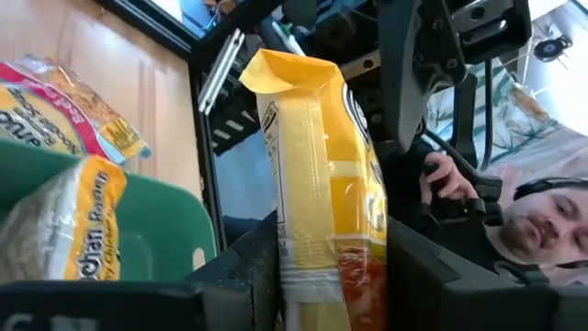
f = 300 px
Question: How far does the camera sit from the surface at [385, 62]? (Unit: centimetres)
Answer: Approximately 14.3cm.

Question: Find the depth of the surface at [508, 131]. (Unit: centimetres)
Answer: That's 152.9cm.

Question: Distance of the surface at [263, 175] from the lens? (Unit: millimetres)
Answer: The depth is 2109mm.

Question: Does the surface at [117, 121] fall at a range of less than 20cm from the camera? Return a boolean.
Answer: False

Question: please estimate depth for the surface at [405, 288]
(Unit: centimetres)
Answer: I'd estimate 7.3cm.

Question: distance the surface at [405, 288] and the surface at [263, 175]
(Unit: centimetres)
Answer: About 205.3cm.

